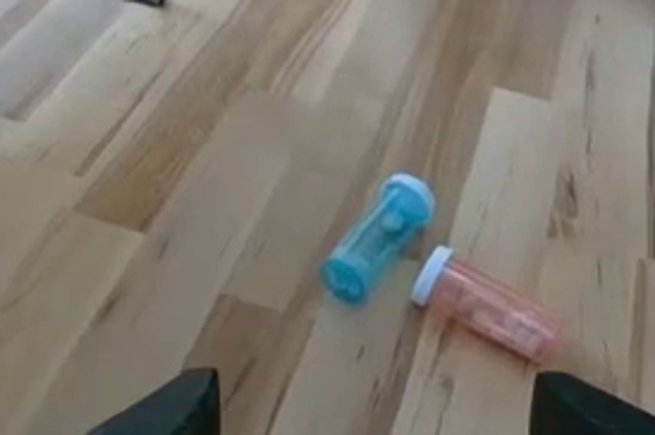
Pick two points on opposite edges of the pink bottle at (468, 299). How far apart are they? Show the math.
Real size ~ 6.6 cm
Edge pixels: (420, 268), (553, 353)
Size in pixels = sqrt((553 - 420)**2 + (353 - 268)**2) = 158 px
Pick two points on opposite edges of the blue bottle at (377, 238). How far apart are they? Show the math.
Real size ~ 6.8 cm
Edge pixels: (335, 297), (421, 179)
Size in pixels = sqrt((421 - 335)**2 + (297 - 179)**2) = 146 px
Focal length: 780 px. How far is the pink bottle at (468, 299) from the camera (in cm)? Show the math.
Distance from the camera = focal length * real size / size in pixels = 780 * 6.6 / 158 = 32.6 cm
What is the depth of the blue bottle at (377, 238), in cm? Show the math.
Distance from the camera = focal length * real size / size in pixels = 780 * 6.8 / 146 = 36.3 cm
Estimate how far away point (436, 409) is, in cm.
31.0
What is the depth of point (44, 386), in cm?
30.2
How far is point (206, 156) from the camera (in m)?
0.389
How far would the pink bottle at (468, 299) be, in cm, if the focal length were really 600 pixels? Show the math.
Distance from the camera = focal length * real size / size in pixels = 600 * 6.6 / 158 = 25.1 cm
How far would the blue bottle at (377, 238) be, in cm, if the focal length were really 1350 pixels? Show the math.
Distance from the camera = focal length * real size / size in pixels = 1350 * 6.8 / 146 = 62.9 cm
